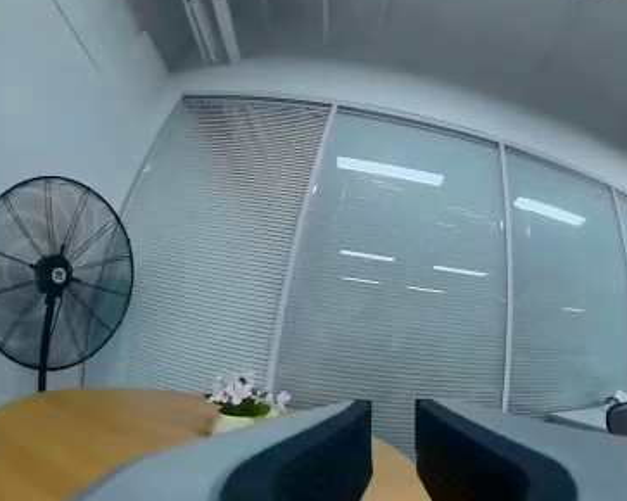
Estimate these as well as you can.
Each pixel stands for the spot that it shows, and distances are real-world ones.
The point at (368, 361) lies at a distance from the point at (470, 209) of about 975 millimeters.
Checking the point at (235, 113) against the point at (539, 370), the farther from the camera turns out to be the point at (235, 113).
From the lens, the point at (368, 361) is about 1065 millimeters away.
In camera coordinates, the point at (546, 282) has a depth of 1053 millimeters.
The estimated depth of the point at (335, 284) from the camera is 1199 millimeters.
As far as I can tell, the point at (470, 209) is 1247 millimeters from the camera.
